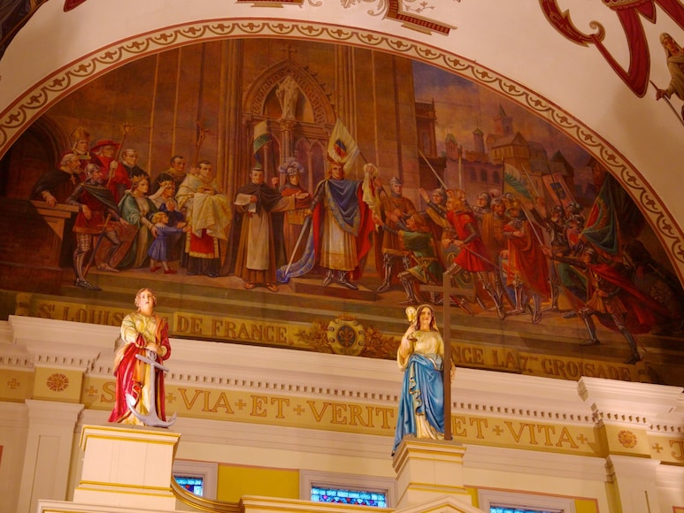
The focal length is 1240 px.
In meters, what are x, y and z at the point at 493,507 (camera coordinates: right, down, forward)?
(1.55, 2.58, 12.77)

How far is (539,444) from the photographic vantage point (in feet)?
43.7

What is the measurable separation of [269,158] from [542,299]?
11.9ft

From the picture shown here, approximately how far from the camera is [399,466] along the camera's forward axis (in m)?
10.7

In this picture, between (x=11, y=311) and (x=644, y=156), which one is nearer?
(x=11, y=311)

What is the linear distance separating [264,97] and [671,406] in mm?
6039

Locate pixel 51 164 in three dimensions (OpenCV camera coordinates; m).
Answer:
(-3.30, -1.05, 14.10)

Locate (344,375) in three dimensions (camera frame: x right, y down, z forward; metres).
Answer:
(0.03, 1.26, 13.13)

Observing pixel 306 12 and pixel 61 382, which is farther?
pixel 306 12

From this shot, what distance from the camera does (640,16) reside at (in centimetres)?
1475

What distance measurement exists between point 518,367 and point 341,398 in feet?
7.07

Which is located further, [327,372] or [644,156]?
[644,156]

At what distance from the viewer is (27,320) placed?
12418mm

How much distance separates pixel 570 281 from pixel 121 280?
5.25 meters

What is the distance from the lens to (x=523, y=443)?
43.6 feet

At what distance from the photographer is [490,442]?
13.2 metres

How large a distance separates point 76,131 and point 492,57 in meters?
5.40

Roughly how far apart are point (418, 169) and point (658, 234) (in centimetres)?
307

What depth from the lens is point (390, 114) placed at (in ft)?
51.1

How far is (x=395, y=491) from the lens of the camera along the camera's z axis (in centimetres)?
1256

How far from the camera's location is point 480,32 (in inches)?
624
